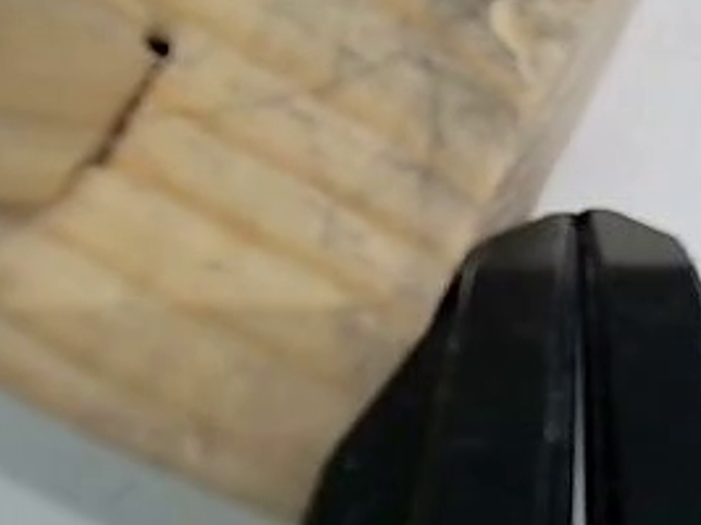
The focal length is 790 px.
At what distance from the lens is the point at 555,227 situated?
0.074 metres

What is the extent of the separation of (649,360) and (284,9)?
0.201 feet

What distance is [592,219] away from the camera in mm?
73

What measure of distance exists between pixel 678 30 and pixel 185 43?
62 millimetres

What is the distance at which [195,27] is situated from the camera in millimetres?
99

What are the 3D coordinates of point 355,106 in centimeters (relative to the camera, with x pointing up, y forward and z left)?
(1.8, 9.3, -0.1)

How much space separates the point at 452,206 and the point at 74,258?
41mm

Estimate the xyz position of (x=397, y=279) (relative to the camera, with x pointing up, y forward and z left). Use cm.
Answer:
(-0.2, 8.8, -0.5)

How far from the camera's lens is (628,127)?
98mm

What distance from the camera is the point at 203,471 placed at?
9.3cm

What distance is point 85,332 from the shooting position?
0.315 feet

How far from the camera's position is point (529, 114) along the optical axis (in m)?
0.089

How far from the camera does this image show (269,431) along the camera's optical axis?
90 mm

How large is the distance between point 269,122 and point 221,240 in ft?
0.047

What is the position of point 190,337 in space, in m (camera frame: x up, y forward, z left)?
(-0.008, 0.093, 0.016)

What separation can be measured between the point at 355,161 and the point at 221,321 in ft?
0.073

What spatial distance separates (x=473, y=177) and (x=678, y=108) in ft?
0.106

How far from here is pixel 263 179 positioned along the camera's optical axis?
0.094m
